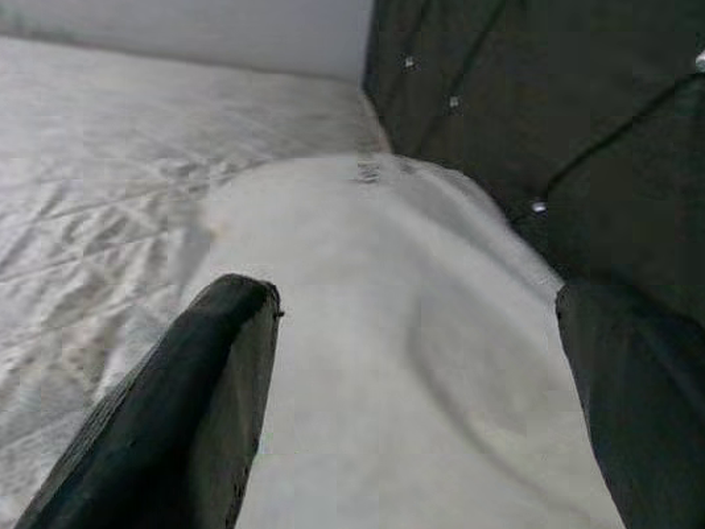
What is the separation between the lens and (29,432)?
0.432 meters

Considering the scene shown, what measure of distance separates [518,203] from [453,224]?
12.5 cm

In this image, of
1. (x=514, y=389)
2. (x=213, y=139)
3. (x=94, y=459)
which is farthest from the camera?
(x=213, y=139)

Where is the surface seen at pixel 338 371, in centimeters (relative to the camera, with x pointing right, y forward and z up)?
(-0.7, 29.8, -5.9)

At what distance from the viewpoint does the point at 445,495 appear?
23.7 centimetres

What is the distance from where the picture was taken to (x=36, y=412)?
0.447 m

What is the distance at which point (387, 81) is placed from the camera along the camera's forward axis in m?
1.078

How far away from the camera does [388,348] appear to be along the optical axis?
302 mm

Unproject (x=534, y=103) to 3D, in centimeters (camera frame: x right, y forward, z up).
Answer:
(17.1, 49.7, 15.2)

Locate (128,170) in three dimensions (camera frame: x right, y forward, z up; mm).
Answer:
(-328, 808, 138)

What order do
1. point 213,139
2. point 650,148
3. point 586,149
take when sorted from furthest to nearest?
1. point 213,139
2. point 586,149
3. point 650,148

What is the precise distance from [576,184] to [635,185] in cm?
7.1

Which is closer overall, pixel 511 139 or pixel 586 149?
pixel 586 149

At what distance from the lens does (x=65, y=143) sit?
0.853 meters

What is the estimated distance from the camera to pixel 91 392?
473 millimetres

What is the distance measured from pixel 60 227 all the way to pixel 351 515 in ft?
1.876

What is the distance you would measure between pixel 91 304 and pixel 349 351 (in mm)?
365

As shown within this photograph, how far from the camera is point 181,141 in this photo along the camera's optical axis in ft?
3.011

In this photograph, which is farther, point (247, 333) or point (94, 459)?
point (247, 333)

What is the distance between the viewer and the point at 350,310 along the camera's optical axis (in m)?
0.333

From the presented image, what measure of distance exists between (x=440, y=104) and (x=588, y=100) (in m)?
0.359

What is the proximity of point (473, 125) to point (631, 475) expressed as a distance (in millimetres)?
600

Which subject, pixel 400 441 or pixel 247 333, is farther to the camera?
pixel 400 441
